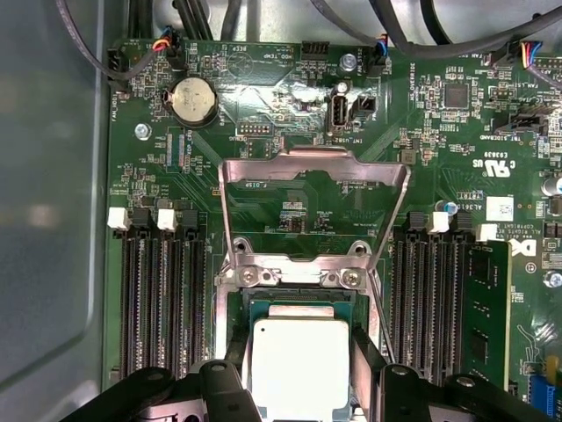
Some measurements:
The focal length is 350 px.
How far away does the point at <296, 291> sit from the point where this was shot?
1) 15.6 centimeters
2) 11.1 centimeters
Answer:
1
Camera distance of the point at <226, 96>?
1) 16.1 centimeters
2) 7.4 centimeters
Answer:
1
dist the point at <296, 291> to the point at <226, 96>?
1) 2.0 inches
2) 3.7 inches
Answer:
2
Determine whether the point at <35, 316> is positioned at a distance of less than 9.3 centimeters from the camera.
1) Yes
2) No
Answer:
2
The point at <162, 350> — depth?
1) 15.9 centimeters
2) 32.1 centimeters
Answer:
1
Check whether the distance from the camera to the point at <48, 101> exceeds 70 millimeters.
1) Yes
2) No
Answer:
1
